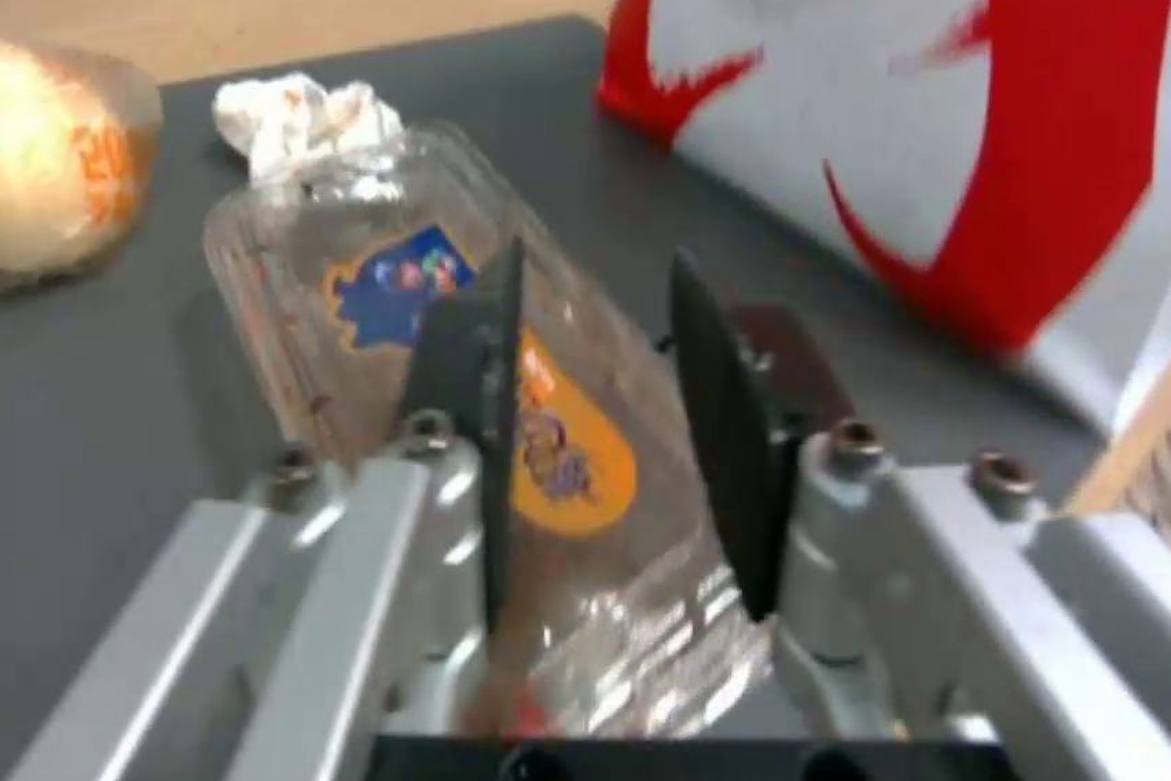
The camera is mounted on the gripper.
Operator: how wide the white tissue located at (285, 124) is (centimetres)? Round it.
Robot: 4 centimetres.
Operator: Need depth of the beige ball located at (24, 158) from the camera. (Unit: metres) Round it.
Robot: 0.24 metres.
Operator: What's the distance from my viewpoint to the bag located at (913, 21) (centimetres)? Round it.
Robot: 25 centimetres.
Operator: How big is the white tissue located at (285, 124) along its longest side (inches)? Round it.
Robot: 3 inches.
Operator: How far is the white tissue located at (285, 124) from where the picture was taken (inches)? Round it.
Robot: 12 inches.
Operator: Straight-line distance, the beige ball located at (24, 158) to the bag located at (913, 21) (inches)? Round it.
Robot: 13 inches.
